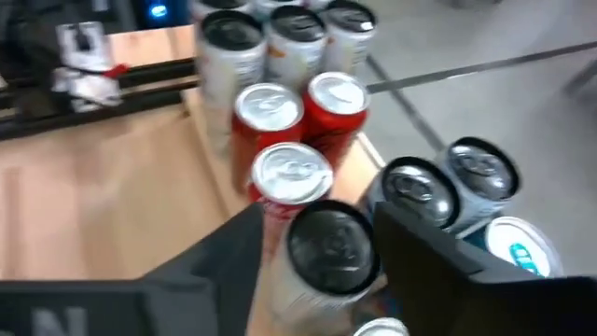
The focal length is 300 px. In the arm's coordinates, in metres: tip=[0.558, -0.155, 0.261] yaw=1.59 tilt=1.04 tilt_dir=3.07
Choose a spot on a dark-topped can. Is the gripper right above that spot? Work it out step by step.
Dark-topped can: pixel (481, 172)
Spot straight below the gripper: (299, 273)
Offset right in the picture ≈ 0.128 m
Offset up in the picture ≈ 0.075 m
Picture right, in the arm's axes = (cos(yaw), sin(yaw)) = (cos(1.59), sin(1.59)) = (-0.019, 1.000)
Picture up, in the arm's axes = (-sin(yaw), cos(yaw)) = (-1.000, -0.019)
Move = offset right × picture right + offset up × picture up = 0.128 × (-0.019, 1.000) + 0.075 × (-1.000, -0.019) = (-0.077, 0.127) m
Target = tip + move = (0.558, -0.155) + (-0.077, 0.127) = (0.481, -0.028) m
Length of the move = √((-0.077)² + 0.127²) = 0.149 m
Lined up (within 0.02 m)? 0.149 ≥ 0.02, so no
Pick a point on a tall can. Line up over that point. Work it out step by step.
Tall can: pixel (268, 106)
Spot straight below the gripper: (299, 273)
Offset right in the picture ≈ -0.023 m
Offset up in the picture ≈ 0.142 m
Picture right, in the arm's axes = (cos(yaw), sin(yaw)) = (cos(1.59), sin(1.59)) = (-0.019, 1.000)
Picture up, in the arm's axes = (-sin(yaw), cos(yaw)) = (-1.000, -0.019)
Move = offset right × picture right + offset up × picture up = -0.023 × (-0.019, 1.000) + 0.142 × (-1.000, -0.019) = (-0.142, -0.026) m
Target = tip + move = (0.558, -0.155) + (-0.142, -0.026) = (0.416, -0.181) m
Length of the move = √((-0.142)² + (-0.026)²) = 0.144 m
Already lined up (within 0.02 m)? 0.144 ≥ 0.02, so no
